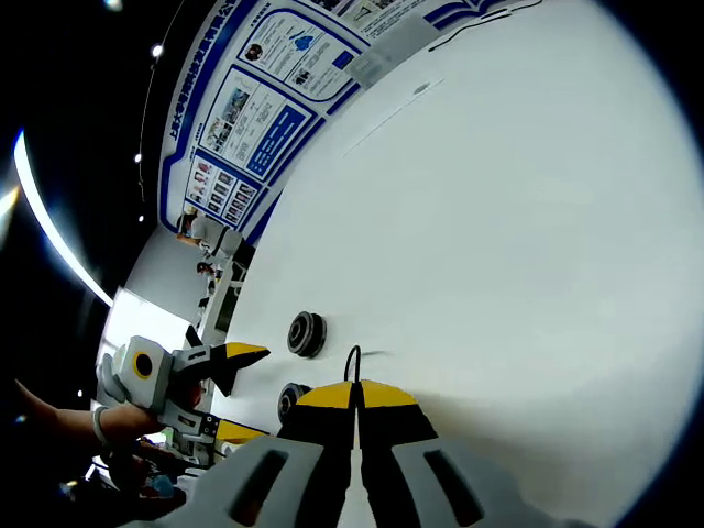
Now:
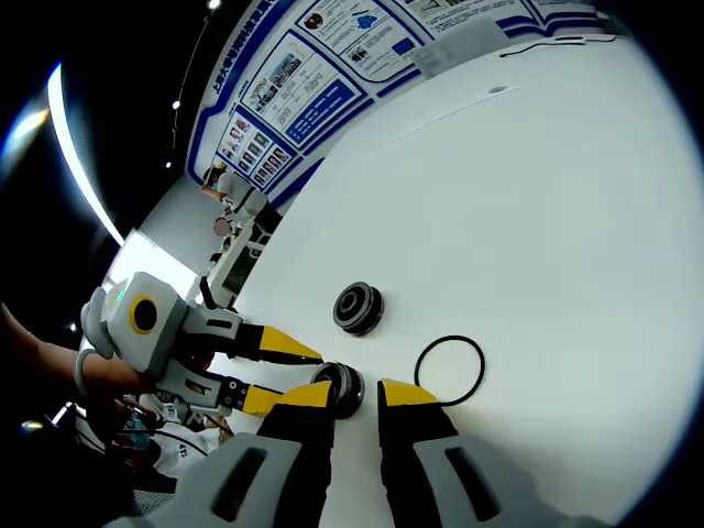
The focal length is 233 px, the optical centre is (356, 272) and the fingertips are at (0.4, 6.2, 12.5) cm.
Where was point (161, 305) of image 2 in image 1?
[153, 356]
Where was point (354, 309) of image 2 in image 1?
[299, 337]
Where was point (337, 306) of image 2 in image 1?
[289, 335]
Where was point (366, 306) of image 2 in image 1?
[308, 332]
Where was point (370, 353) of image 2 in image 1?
[321, 372]
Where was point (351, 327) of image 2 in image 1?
[300, 352]
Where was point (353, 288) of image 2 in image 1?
[298, 318]
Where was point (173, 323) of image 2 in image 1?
[165, 368]
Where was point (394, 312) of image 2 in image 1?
[337, 332]
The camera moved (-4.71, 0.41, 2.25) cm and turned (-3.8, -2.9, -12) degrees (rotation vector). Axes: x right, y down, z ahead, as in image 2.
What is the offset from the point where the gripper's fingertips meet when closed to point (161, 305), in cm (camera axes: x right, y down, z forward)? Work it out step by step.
Same point in image 1: (153, 356)
Lens distortion: too large to triangulate
Depth ~ 13.3 cm
Right of the camera ~ -15.2 cm
Down from the camera ~ 2.6 cm
Offset = (right, down, depth) - fingertips = (-15.2, 2.6, 13.3) - (0.4, 6.2, 12.5) = (-15.6, -3.6, 0.8) cm
Would the fingertips close on that exact spot? no
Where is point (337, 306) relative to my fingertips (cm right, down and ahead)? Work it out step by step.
Same point in image 1: (289, 335)
Lens distortion: too large to triangulate
Depth ~ 19.8 cm
Right of the camera = (x - centre x) * depth / focal length = (337 - 356) * 19.8 / 233 = -1.6 cm
Down from the camera = (y - centre y) * depth / focal length = (306 - 272) * 19.8 / 233 = 2.9 cm
Offset = (right, down, depth) - fingertips = (-1.6, 2.9, 19.8) - (0.4, 6.2, 12.5) = (-2.0, -3.3, 7.3) cm
Would the fingertips close on that exact spot? no
